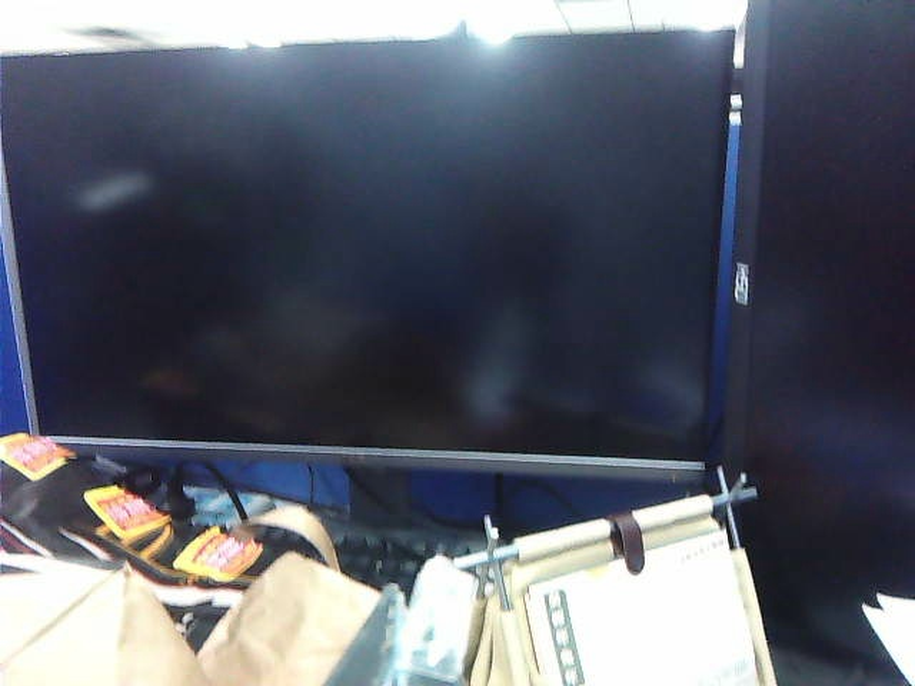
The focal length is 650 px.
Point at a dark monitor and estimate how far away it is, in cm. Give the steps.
Location: (433, 253)
Edges: (16, 253), (716, 253)
Apparent span = 716 - 16 = 700 px
True span ~ 61.9 cm
Depth = focal length * true span / apparent span = 650 * 61.9 / 700 = 57.5 cm
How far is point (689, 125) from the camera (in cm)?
51.1
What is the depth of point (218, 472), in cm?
72.6
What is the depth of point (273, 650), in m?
0.390
